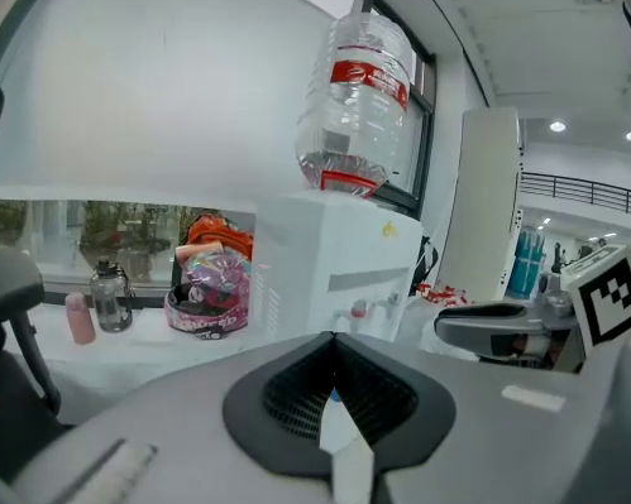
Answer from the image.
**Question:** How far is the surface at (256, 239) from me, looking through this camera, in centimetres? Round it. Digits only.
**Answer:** 43

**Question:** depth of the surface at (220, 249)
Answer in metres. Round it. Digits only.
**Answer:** 0.55

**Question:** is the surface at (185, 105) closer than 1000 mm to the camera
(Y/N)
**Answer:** Y

